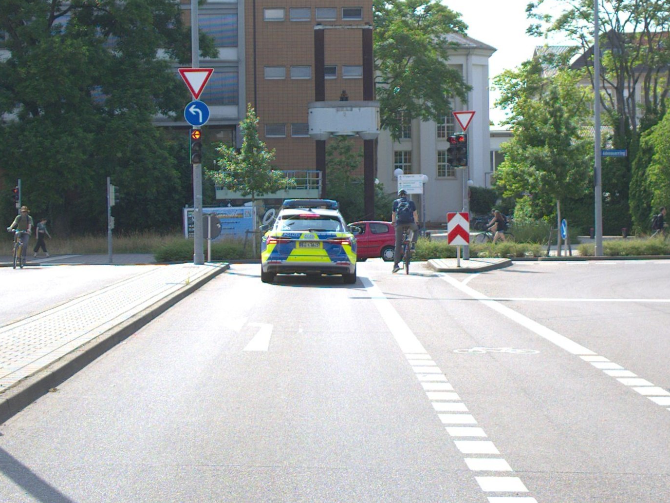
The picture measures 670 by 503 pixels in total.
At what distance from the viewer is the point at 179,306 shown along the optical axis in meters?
23.3

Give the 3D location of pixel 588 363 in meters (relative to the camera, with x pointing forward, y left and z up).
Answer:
(16.61, -2.52, -1.10)

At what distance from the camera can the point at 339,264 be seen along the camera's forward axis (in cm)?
3174

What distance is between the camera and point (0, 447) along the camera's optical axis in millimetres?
10453

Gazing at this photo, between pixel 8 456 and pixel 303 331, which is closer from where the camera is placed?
pixel 8 456

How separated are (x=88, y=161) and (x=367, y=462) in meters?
67.3

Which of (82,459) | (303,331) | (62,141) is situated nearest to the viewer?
(82,459)

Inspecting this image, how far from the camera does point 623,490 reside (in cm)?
937

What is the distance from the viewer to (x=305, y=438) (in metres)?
11.1

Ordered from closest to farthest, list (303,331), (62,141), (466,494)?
(466,494), (303,331), (62,141)

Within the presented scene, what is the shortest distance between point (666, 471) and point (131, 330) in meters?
9.34

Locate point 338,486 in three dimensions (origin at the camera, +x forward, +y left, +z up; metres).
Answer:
(9.38, -0.02, -1.31)

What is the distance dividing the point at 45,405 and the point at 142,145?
65847 mm

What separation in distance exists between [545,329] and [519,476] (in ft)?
37.4

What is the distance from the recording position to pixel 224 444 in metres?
10.8

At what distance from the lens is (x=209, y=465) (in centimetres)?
998

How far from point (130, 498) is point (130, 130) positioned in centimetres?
6992

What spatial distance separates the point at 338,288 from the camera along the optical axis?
29.8 m

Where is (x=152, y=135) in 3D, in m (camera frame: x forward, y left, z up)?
(77.39, 8.50, 5.34)

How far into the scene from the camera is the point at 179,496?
894 centimetres

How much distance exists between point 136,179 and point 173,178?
7.17 ft

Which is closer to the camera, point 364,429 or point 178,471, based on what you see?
point 178,471
